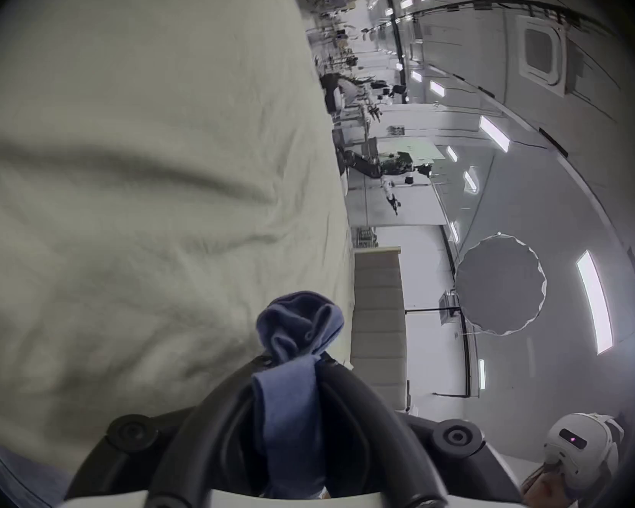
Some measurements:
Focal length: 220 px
<question>Given the spot at <165, 241> and the spot at <221, 175>, return the one closer to the camera.
A) the spot at <165, 241> B) the spot at <221, 175></question>
<answer>A) the spot at <165, 241></answer>
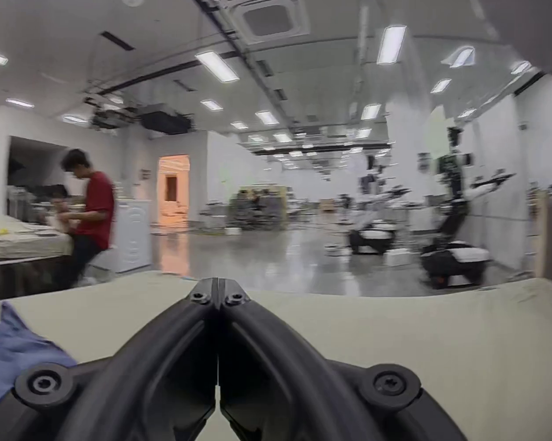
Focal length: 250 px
<question>Given the spot at <263, 218> and the spot at <104, 346>, return the one closer to the camera.
A) the spot at <263, 218> B) the spot at <104, 346></question>
<answer>B) the spot at <104, 346></answer>
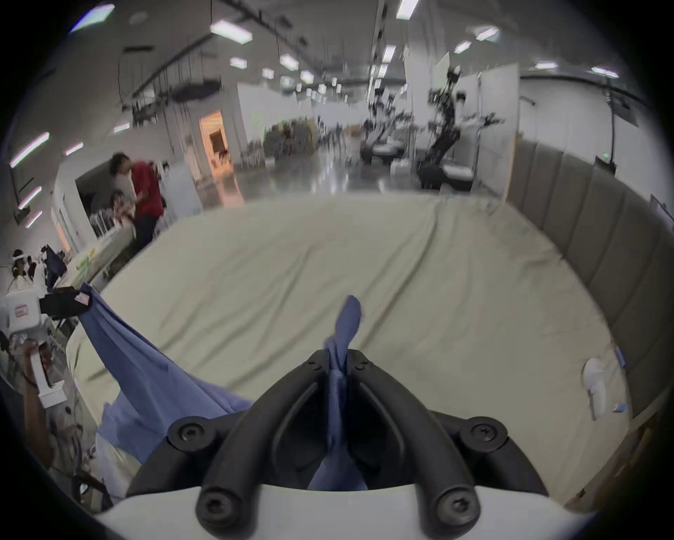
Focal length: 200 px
<question>Given the spot at <356, 178> and the spot at <362, 187>, return the one closer to the camera.
A) the spot at <356, 178> B) the spot at <362, 187></question>
<answer>B) the spot at <362, 187></answer>
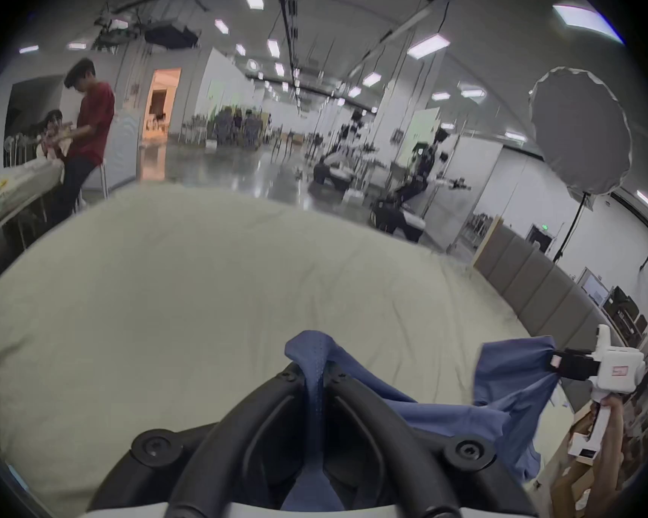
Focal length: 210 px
<question>Given the spot at <151, 336> and the spot at <254, 242>, return the one closer to the camera.
A) the spot at <254, 242> B) the spot at <151, 336></question>
<answer>B) the spot at <151, 336></answer>
